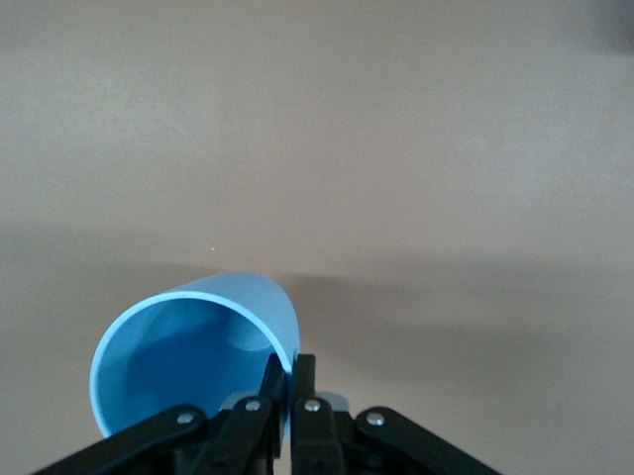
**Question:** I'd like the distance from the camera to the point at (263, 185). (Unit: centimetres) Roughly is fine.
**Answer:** About 30 centimetres.

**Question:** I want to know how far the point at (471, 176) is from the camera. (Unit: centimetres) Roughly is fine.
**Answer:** 30 centimetres from the camera.

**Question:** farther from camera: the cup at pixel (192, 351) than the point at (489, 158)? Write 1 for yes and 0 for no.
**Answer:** 0

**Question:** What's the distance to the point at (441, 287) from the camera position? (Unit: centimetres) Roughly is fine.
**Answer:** Estimated at 31 centimetres.

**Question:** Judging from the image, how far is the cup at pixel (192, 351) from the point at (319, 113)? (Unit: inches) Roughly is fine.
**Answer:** They're about 7 inches apart.

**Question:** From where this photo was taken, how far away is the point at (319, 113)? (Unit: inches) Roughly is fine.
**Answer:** Close to 11 inches.

